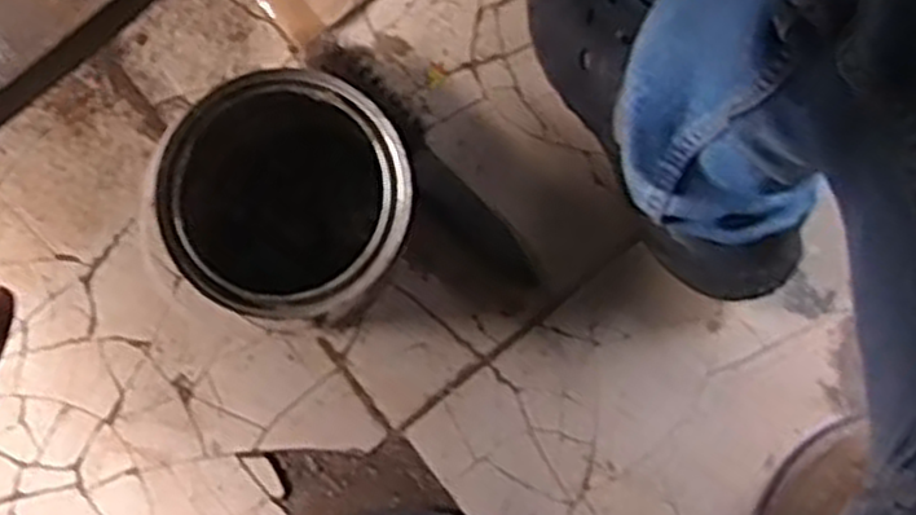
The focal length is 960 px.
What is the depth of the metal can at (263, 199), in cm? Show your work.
Edges: (143, 194), (417, 194)
Actual span ≈ 18.5 cm
Span in pixels = 417 − 143 = 274 px
Depth = focal length × actual span ÷ span in pixels = 960 × 18.5 ÷ 274 = 64.8 cm
